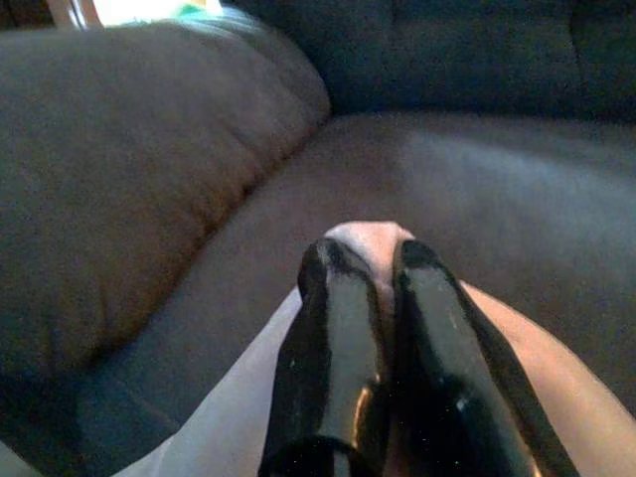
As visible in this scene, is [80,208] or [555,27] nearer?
[80,208]

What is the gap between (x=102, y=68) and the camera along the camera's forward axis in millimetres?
316

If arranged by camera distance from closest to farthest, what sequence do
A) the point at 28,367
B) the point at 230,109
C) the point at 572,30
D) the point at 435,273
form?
the point at 435,273
the point at 28,367
the point at 230,109
the point at 572,30

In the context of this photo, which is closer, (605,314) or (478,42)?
(605,314)

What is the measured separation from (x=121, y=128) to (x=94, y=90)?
4.2 centimetres

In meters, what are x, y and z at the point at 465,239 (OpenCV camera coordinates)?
(0.109, 0.004, 0.292)

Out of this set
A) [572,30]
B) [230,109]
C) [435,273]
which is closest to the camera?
[435,273]

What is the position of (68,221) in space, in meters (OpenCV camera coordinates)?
(-0.139, -0.007, 0.223)

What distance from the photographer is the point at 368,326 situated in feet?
0.202

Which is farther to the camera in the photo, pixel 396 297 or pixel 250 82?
pixel 250 82

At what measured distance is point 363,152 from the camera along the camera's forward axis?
1.444 ft

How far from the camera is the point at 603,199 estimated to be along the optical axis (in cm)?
33.0

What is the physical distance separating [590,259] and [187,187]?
0.290 m

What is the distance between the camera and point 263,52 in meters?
0.507

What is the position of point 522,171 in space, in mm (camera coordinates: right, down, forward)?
(194, -59, 374)

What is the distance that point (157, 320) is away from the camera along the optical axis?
264 mm

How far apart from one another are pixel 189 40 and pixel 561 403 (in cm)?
46.0

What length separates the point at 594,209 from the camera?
0.318 m

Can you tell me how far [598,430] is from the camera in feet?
0.255

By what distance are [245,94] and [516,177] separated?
10.96 inches

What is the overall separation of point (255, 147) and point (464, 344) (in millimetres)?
353

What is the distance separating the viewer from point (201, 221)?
30.4 centimetres

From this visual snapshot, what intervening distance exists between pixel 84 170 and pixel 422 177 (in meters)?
0.277
